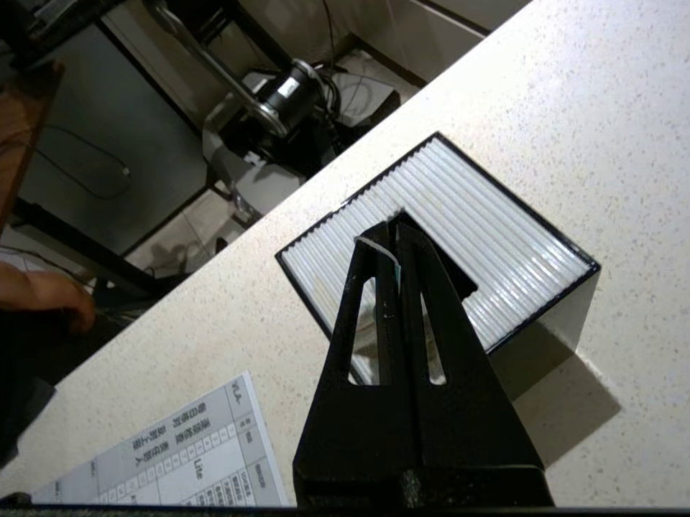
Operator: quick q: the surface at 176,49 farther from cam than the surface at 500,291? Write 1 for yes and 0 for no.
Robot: 1
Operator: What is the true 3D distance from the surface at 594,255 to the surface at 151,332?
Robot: Roughly 0.438 m.
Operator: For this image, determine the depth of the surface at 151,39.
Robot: 1.445 m or so.
